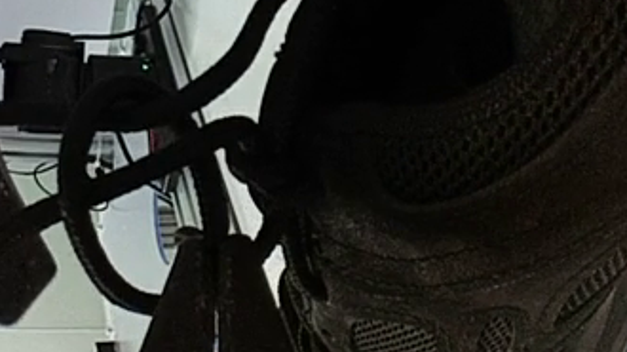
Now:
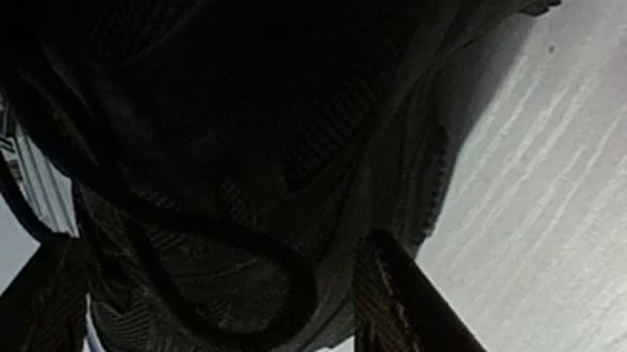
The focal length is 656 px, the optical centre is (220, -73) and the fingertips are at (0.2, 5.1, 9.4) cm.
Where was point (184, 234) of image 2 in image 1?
out of view
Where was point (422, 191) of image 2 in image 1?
out of view
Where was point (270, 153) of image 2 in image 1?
[556, 289]
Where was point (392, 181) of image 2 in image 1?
out of view
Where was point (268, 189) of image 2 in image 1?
[535, 326]
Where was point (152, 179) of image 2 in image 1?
[420, 318]
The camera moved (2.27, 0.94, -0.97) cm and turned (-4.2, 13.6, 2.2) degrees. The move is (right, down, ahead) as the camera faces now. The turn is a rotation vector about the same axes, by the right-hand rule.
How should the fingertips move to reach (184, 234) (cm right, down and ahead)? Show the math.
Same point in image 1: out of view, so can't triangulate
Estimated depth ≈ 12.2 cm
Right of the camera ≈ -0.7 cm
Down from the camera ≈ 6.2 cm
From the fingertips = (right, down, depth) - fingertips = (-0.7, 6.2, 12.2) - (0.2, 5.1, 9.4) = (-0.9, 1.1, 2.8) cm
Would the fingertips close on that exact spot? no
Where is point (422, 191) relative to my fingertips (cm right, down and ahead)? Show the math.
Same point in image 1: out of view, so can't triangulate
Estimated depth ≈ 14.8 cm
Right of the camera ≈ 5.0 cm
Down from the camera ≈ 6.5 cm
From the fingertips = (right, down, depth) - fingertips = (5.0, 6.5, 14.8) - (0.2, 5.1, 9.4) = (4.8, 1.4, 5.4) cm
Would the fingertips close on that exact spot? no
